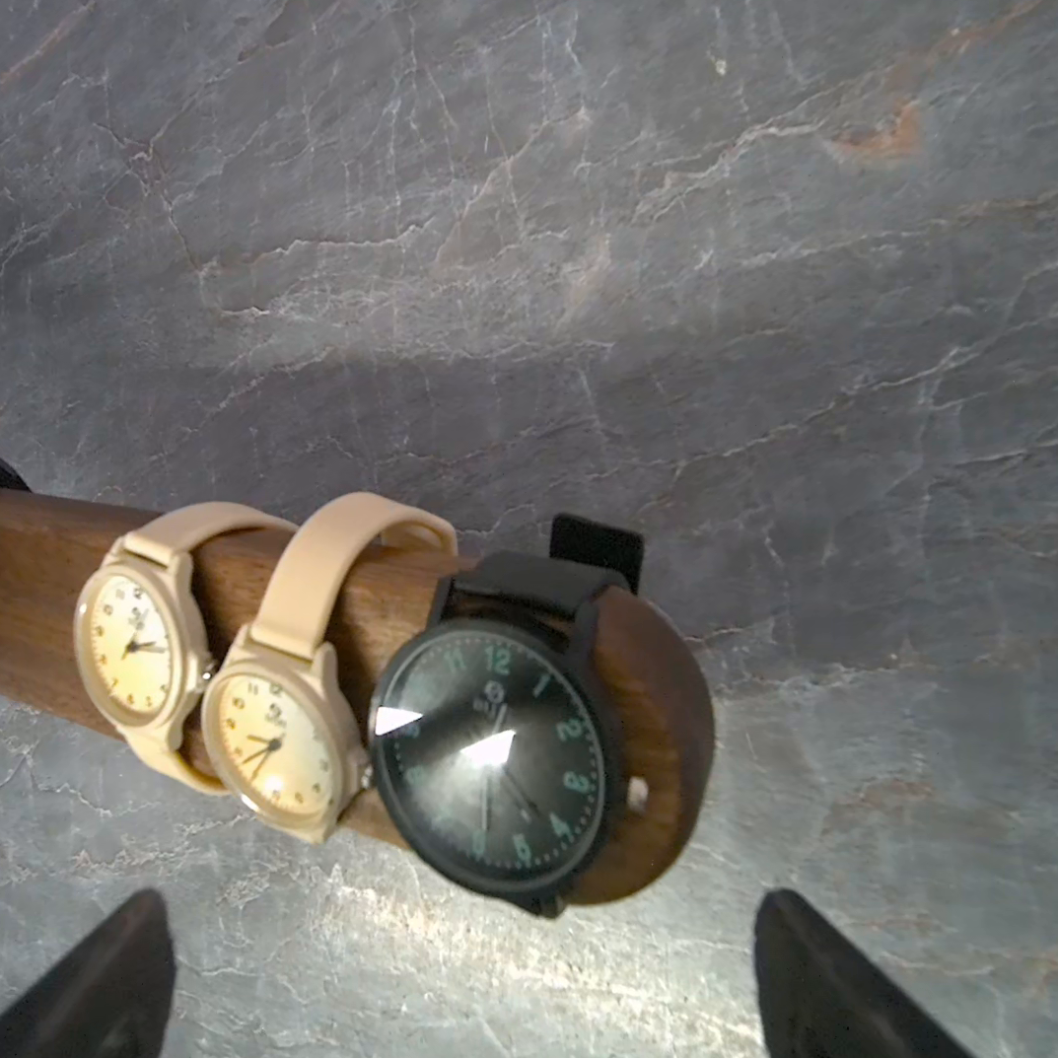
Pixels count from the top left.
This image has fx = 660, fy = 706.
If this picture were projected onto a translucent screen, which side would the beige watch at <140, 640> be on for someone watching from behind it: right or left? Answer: right
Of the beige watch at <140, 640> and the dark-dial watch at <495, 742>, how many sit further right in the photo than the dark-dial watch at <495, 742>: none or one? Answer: none
